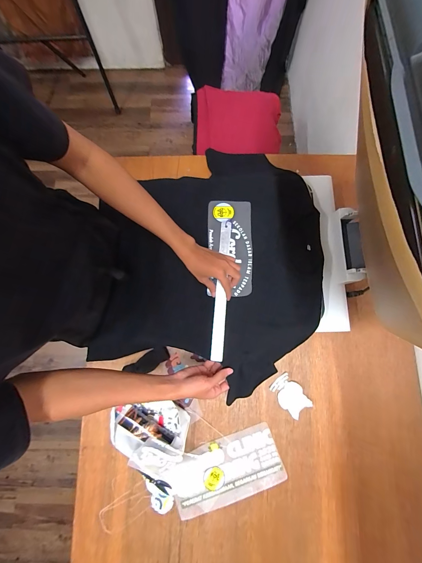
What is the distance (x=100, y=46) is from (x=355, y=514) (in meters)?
2.535

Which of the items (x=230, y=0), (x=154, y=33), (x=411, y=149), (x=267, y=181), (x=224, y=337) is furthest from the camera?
(x=154, y=33)

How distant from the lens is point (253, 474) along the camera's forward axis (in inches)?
24.82

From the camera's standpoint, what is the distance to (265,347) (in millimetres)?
586

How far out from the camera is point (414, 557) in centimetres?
60.6

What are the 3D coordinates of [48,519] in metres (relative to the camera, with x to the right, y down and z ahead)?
(-0.873, 1.271, 1.358)

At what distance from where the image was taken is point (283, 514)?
616mm

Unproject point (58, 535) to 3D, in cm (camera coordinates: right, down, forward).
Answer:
(-81.0, 134.1, 134.4)

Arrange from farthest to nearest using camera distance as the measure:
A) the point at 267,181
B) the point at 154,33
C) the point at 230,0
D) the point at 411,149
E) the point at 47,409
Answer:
the point at 154,33
the point at 230,0
the point at 267,181
the point at 47,409
the point at 411,149

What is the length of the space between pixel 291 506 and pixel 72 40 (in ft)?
7.644

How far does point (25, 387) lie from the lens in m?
0.401

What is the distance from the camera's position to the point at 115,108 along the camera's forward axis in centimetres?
162.7

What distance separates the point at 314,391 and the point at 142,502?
520 mm

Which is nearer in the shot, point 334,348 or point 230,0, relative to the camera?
point 334,348

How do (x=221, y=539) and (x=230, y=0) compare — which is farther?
(x=230, y=0)

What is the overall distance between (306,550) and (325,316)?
1.859ft

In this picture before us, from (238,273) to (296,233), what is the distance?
19.9 cm

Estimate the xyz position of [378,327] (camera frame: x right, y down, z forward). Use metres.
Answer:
(0.458, 0.124, 0.657)

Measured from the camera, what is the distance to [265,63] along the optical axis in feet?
5.042

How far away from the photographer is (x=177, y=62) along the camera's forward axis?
1.603 metres

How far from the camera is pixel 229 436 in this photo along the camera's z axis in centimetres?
64.3

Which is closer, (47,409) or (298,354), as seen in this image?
(47,409)

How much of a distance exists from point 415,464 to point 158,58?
240.9 centimetres
